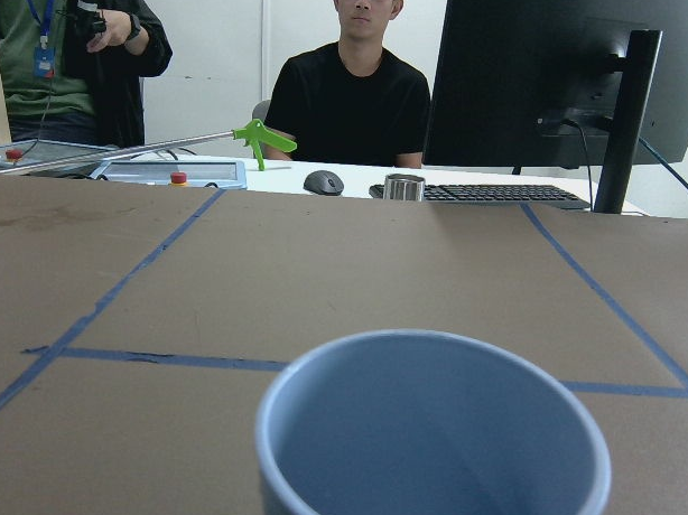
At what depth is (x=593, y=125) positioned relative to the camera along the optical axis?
2.630ft

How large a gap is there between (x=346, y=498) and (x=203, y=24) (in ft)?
8.62

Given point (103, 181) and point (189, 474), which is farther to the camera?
point (103, 181)

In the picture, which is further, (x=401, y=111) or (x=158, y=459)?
(x=401, y=111)

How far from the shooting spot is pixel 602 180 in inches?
30.30

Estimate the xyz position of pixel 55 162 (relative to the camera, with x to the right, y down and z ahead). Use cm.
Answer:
(-57.1, -18.8, 102.6)

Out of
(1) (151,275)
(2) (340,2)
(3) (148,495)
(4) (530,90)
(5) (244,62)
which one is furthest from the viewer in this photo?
(5) (244,62)

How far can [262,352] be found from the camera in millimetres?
336

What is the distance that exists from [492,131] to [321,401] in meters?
0.69

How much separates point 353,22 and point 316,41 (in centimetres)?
110.5

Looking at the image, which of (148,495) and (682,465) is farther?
(682,465)

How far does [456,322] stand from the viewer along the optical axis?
15.28 inches

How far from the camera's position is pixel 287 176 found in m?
1.22

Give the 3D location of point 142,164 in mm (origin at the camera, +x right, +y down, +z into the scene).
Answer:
(-432, -201, 1112)

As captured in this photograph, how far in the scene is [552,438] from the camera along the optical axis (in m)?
0.13

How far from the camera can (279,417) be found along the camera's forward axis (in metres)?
0.13

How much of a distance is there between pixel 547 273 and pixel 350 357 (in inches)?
15.45

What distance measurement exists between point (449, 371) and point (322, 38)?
2.53 metres

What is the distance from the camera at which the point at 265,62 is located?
2.47 metres

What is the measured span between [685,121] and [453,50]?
0.49 meters

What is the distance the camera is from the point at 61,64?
1.57 m

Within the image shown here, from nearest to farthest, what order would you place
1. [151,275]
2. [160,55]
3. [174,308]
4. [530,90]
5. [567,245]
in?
[174,308]
[151,275]
[567,245]
[530,90]
[160,55]

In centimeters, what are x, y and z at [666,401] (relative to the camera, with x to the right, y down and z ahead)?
(19.3, 8.6, 31.0)
